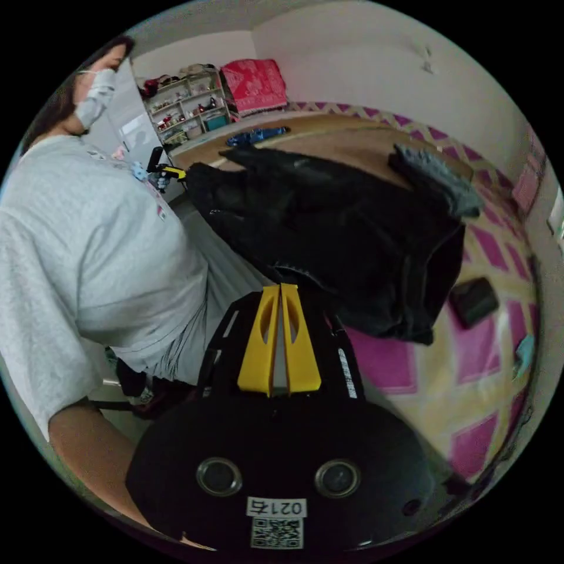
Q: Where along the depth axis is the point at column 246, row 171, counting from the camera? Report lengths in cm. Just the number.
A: 59.1
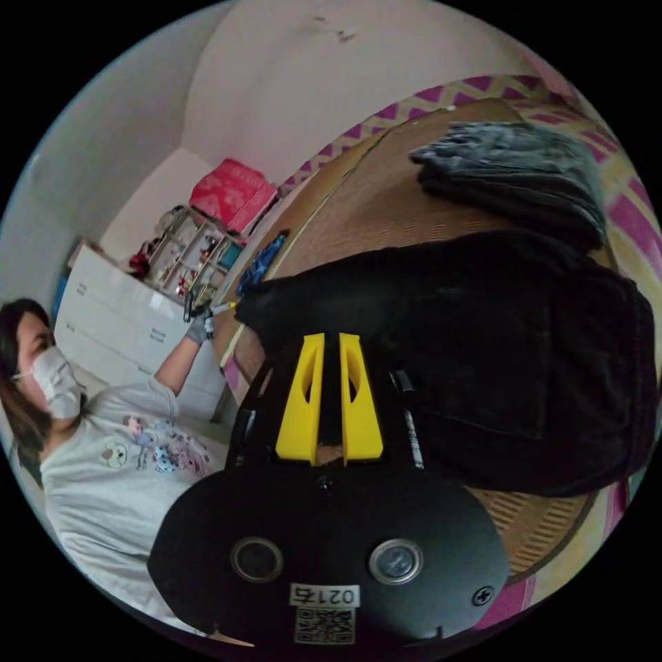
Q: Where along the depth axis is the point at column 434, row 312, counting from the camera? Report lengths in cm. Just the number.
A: 25.3
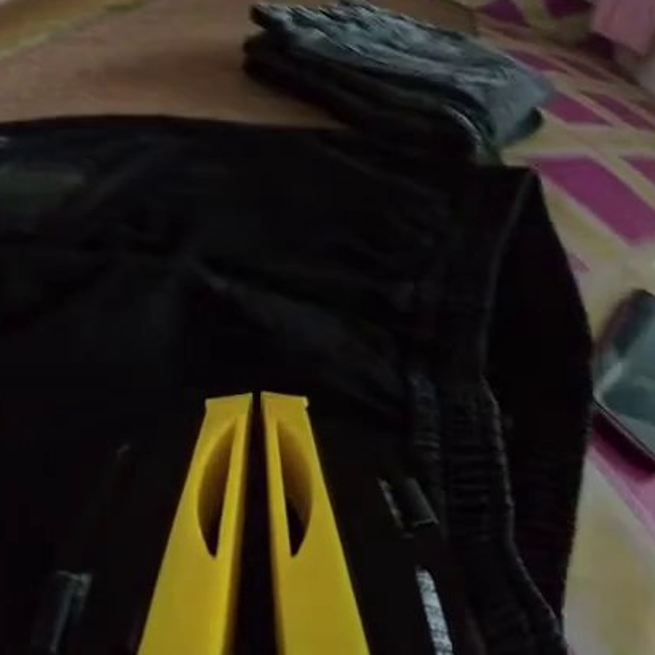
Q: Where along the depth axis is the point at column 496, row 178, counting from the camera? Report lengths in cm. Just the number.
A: 42.8
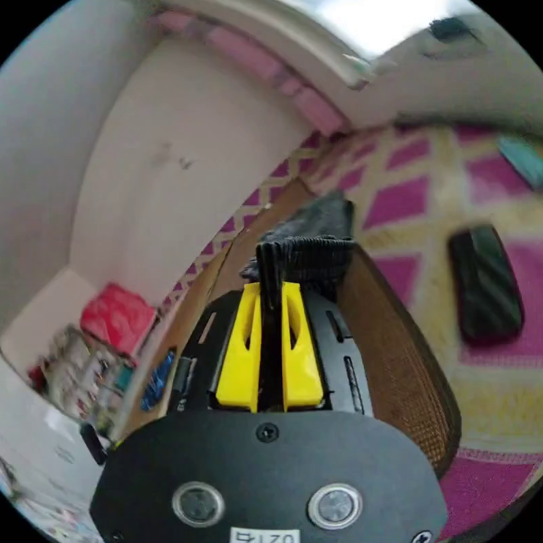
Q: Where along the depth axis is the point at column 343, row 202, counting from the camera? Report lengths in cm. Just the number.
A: 52.5
